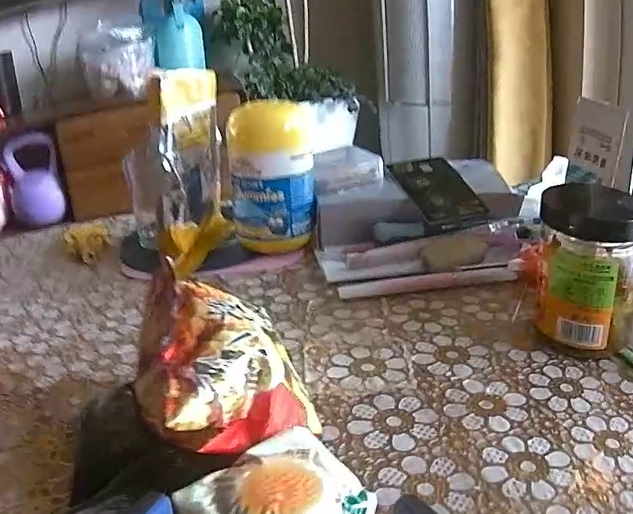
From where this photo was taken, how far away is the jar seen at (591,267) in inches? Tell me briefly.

The jar seen at (591,267) is at a depth of 11.0in.

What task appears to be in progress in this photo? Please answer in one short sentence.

The gripper appears to be handling or approaching a shiny packet on the table.

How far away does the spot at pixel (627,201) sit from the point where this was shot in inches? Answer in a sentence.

The estimated depth of the spot at pixel (627,201) from the camera is 11.5in.

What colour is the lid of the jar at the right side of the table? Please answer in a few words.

Black

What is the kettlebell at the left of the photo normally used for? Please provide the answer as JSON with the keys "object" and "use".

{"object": "kettlebell", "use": "strength and fitness exercise"}

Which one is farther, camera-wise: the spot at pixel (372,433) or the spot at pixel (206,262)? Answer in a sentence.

Of the spot at pixel (372,433) and the spot at pixel (206,262), the one farther from the camera is the spot at pixel (206,262).

